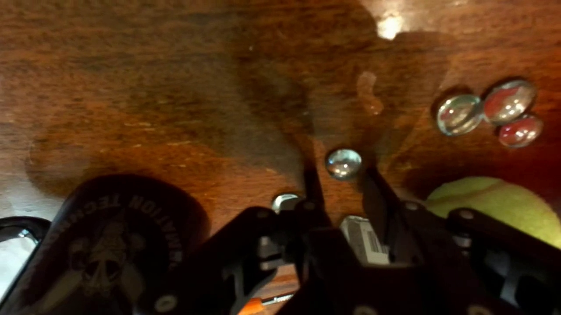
The brown wooden tabletop located at x=109, y=79 lies at roughly 130 mm from the camera.
Relative to the camera, the white packet located at x=367, y=243 sits at a depth of 173 mm.
Between the tennis ball located at x=499, y=208 and pixel x=19, y=195, the one lying at greater depth is pixel x=19, y=195.
